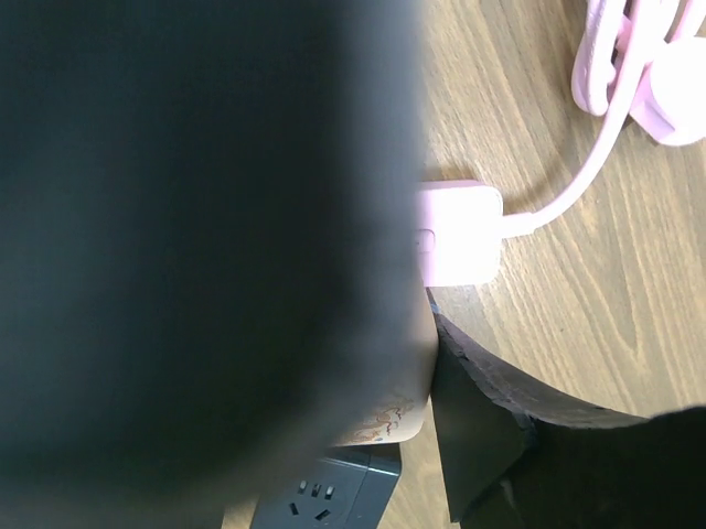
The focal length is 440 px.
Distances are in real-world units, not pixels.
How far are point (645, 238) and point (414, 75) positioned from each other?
0.460 ft

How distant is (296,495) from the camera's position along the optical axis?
0.645 ft

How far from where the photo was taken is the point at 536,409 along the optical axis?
71 millimetres

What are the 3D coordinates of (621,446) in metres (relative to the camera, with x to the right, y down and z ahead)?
(0.027, 0.018, 0.044)

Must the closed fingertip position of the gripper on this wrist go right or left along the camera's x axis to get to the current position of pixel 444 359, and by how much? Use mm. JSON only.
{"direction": "right", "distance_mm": 29}

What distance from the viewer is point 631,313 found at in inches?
9.04

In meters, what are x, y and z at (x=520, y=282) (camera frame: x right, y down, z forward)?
(0.084, 0.008, 0.223)

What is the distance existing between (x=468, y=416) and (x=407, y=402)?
0.044 metres

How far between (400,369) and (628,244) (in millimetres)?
159

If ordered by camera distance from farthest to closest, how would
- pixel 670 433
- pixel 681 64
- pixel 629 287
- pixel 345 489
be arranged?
1. pixel 629 287
2. pixel 345 489
3. pixel 681 64
4. pixel 670 433

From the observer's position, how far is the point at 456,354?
0.347 ft

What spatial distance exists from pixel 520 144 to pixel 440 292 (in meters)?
0.080

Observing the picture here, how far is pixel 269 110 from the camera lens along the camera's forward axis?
189 mm

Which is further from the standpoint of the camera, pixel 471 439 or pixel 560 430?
pixel 471 439

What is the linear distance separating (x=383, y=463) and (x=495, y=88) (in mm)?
174

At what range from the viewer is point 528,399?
3.05 inches

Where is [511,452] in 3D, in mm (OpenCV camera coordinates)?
(24, 29, 67)

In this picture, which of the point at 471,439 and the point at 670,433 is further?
the point at 471,439

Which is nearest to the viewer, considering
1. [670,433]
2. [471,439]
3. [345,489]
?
[670,433]

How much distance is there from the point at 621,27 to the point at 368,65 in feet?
0.320

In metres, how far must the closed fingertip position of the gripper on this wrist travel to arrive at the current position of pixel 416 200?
0.067

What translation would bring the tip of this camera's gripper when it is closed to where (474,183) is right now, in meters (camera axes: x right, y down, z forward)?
(0.057, -0.055, 0.038)

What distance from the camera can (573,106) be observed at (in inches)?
7.61

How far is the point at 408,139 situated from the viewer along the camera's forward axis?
7.70 inches

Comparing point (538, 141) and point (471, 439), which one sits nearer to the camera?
point (471, 439)

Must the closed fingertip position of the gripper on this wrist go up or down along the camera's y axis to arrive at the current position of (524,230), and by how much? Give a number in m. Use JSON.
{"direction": "up", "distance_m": 0.036}

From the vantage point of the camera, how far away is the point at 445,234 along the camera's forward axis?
186 mm
